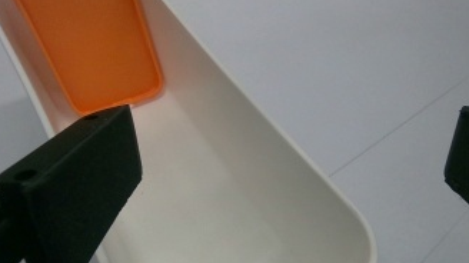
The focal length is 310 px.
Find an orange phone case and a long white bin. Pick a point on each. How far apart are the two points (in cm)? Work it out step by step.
Orange phone case: pixel (80, 7), depth ≈ 22.4 cm
Long white bin: pixel (240, 237), depth ≈ 21.4 cm
Offset in the image plane ≈ 20.2 cm
Depth offset = 22.4 - 21.4 = 1.0 cm
Distance = √(offset in the image plane² + depth offset²) = √(20.2² + 1.0²) = 20.2 cm
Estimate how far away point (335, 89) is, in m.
0.32
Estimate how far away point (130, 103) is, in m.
0.26
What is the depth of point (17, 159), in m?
0.23
